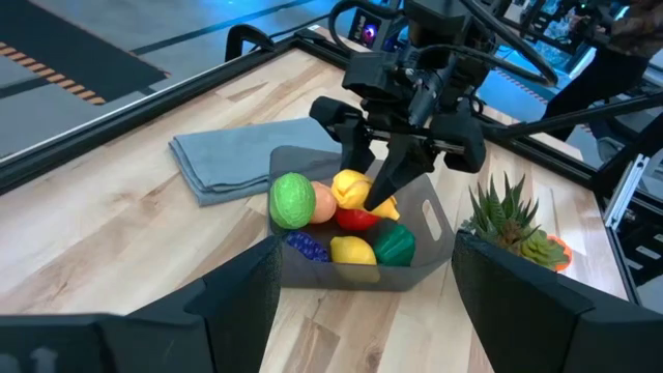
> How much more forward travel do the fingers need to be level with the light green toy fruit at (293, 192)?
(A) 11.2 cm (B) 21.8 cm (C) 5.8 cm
(B) 21.8 cm
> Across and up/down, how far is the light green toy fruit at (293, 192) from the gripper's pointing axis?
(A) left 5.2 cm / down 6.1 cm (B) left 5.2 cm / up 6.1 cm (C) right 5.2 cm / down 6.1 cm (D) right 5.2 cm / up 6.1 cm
(A) left 5.2 cm / down 6.1 cm
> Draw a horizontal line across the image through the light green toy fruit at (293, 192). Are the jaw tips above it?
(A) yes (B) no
(B) no
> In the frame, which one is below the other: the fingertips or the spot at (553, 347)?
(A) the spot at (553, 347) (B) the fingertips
(A) the spot at (553, 347)
